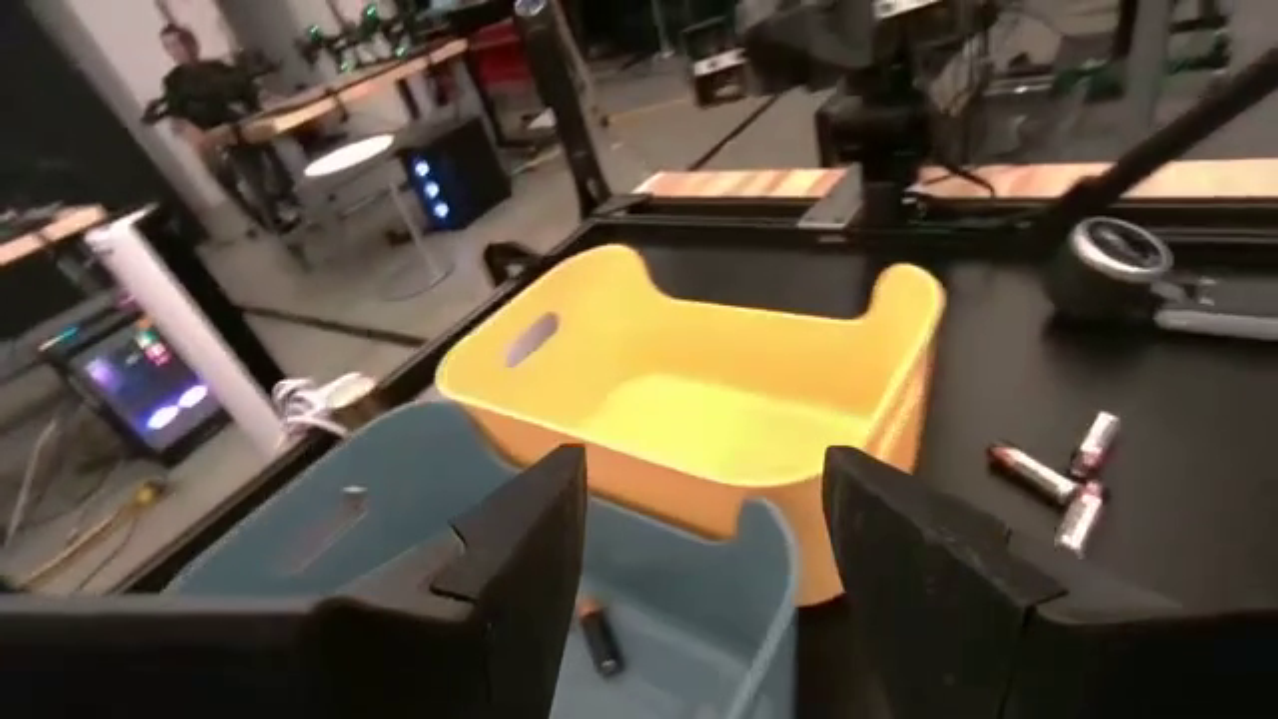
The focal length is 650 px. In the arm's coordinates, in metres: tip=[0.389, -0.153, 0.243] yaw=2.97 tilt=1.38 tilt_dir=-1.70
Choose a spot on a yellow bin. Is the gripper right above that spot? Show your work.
Yellow bin: at (703, 392)
Going straight down, the gripper lands: below the image
Offset right in the image ≈ -0.010 m
Offset up in the image ≈ 0.342 m
Image right, in the arm's axes = (cos(yaw), sin(yaw)) = (cos(2.97), sin(2.97)) = (-0.985, 0.171)
Image up, in the arm's axes = (-sin(yaw), cos(yaw)) = (-0.171, -0.985)
Move = offset right × image right + offset up × image up = -0.010 × (-0.985, 0.171) + 0.342 × (-0.171, -0.985) = (-0.049, -0.339) m
Goal = tip + move = (0.389, -0.153) + (-0.049, -0.339) = (0.340, -0.492) m
Length of the move = √((-0.049)² + (-0.339)²) = 0.343 m
Lined up (within 0.02 m)? 0.343 ≥ 0.02, so no
